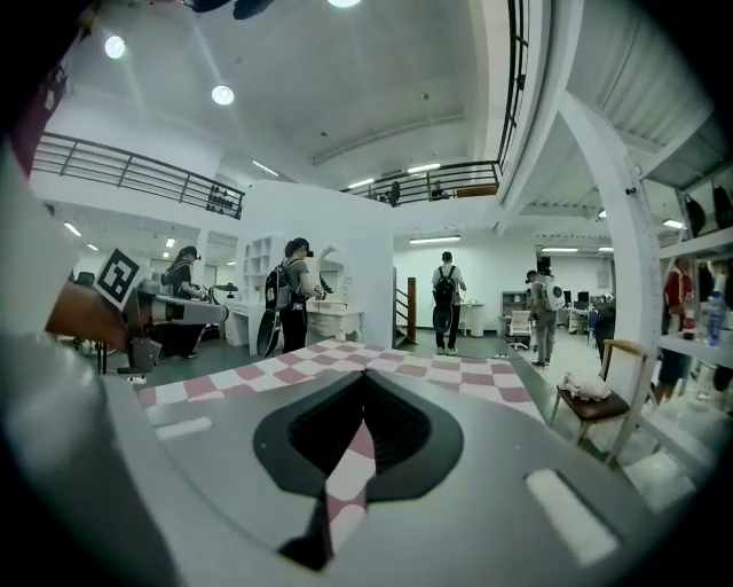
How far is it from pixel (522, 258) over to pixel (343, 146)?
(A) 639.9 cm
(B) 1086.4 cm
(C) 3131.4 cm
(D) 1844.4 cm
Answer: A
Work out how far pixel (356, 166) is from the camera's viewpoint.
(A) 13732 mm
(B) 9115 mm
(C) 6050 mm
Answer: C
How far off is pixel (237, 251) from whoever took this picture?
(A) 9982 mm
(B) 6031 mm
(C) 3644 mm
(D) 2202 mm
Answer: C
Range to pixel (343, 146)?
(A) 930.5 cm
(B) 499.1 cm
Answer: B
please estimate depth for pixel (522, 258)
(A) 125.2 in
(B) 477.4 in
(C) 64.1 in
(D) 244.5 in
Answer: A
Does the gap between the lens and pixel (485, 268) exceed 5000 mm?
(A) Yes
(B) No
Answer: B
